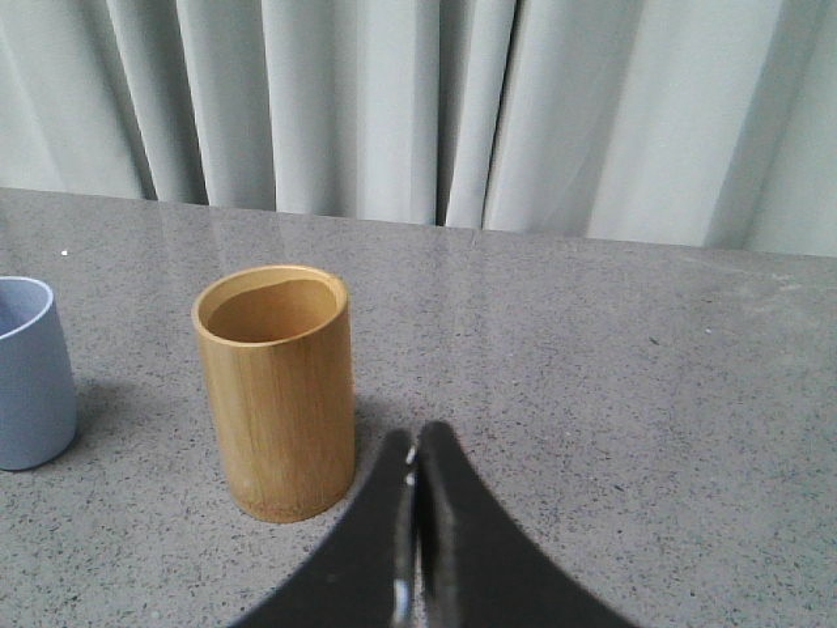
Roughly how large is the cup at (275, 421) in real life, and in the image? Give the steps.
Real size ≈ 14.6 cm
Opposite edges: (268, 266), (281, 520)
Size in pixels = √((281 - 268)² + (520 - 266)²) = 254 px
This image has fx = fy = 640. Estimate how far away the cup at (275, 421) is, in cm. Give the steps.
Depth = focal length · real size / size in pixels = 640 · 14.6 / 254 = 36.8 cm
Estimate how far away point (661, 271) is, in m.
0.640
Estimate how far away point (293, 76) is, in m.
0.670
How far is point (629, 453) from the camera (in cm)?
42.9
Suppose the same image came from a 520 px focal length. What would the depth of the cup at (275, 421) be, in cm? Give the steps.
Depth = focal length · real size / size in pixels = 520 · 14.6 / 254 = 29.9 cm
